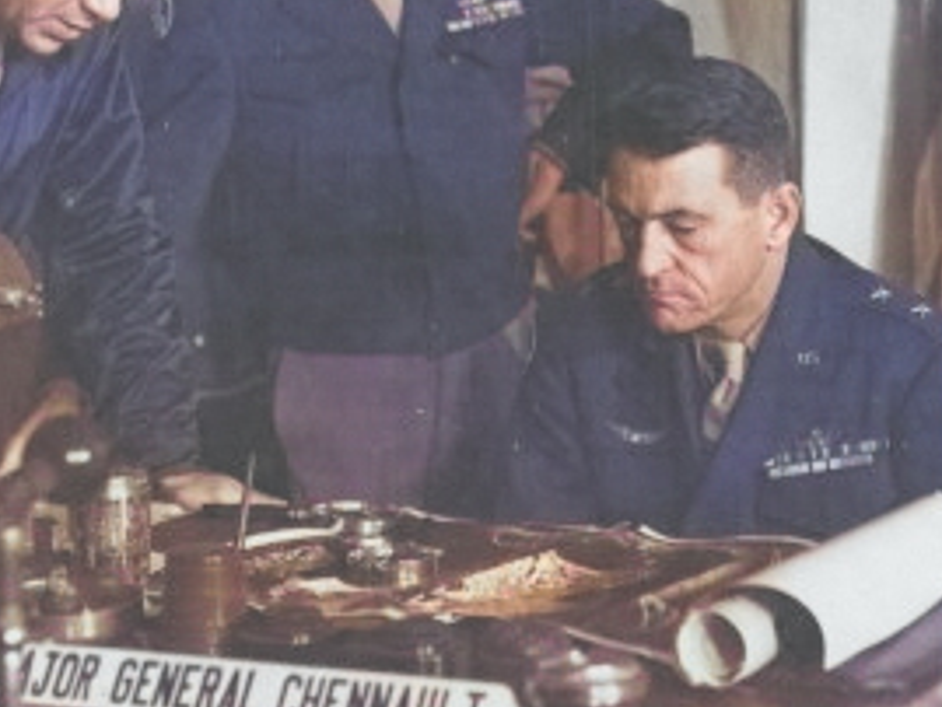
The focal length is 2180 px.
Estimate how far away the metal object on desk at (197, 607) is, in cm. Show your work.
Edge pixels: (203, 550), (203, 653)
Physical size ≈ 10.3 cm
Size in pixels = 653 - 550 = 103 px
Distance = focal length · physical size / size in pixels = 2180 · 10.3 / 103 = 218.0 cm
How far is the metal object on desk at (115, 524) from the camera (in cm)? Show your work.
Edge pixels: (113, 471), (112, 592)
Physical size ≈ 12.9 cm
Size in pixels = √((113 - 112)² + (592 - 471)²) = 121 px
Distance = focal length · physical size / size in pixels = 2180 · 12.9 / 121 = 232.4 cm
